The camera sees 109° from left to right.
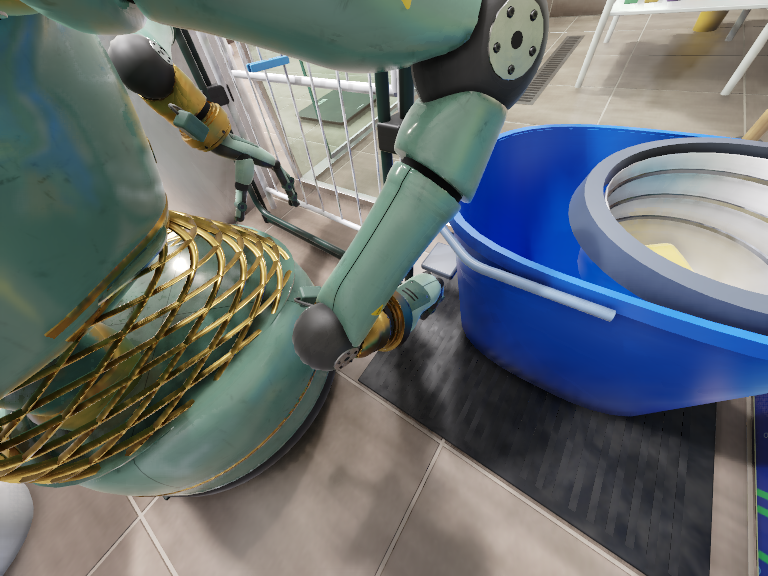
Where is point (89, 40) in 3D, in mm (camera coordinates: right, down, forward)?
(-212, -178, 197)

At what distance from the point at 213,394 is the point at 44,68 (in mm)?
287

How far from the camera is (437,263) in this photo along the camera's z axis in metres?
0.51

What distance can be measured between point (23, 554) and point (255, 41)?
0.76 metres

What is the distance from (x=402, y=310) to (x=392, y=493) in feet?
0.98

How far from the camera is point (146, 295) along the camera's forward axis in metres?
0.26

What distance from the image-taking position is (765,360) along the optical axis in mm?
193

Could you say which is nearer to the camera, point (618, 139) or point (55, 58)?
point (55, 58)

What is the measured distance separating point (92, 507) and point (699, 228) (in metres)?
0.95

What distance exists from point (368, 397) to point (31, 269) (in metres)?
0.41

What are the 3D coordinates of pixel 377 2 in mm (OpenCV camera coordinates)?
(-3, -116, 111)

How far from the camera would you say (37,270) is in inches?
7.30

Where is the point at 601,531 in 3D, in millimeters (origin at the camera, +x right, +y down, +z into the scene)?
(263, 295, 331)

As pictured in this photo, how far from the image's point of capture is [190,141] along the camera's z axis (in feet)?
1.13

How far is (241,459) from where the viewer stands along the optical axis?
1.135ft

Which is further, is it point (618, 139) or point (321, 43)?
point (618, 139)

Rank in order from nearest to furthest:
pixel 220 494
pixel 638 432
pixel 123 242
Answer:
1. pixel 123 242
2. pixel 638 432
3. pixel 220 494

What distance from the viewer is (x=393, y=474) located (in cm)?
40.1

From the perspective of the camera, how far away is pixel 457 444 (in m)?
0.41

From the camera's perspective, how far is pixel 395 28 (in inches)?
4.66

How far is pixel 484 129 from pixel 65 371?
1.383ft

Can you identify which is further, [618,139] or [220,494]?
[220,494]

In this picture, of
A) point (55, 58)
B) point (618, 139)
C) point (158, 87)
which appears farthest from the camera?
point (618, 139)
